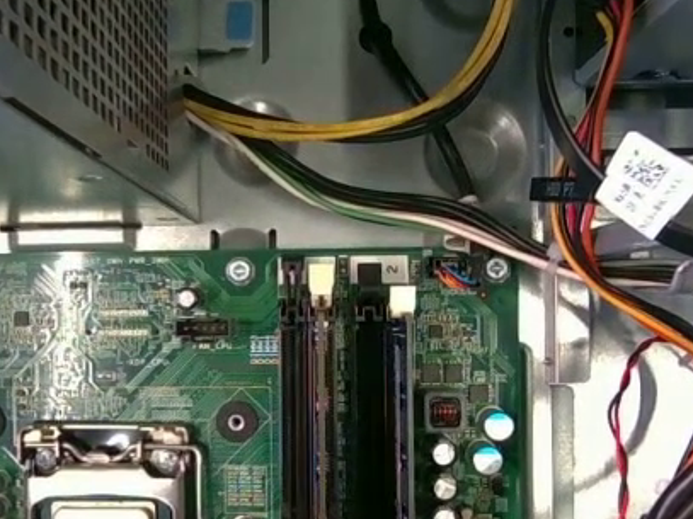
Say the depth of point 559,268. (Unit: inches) 7.1 inches
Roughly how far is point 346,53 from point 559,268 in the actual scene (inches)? 3.5 inches
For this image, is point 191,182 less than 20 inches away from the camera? Yes
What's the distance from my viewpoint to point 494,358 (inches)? 7.6 inches
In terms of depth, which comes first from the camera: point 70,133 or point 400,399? Point 70,133
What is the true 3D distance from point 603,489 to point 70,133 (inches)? 7.0 inches
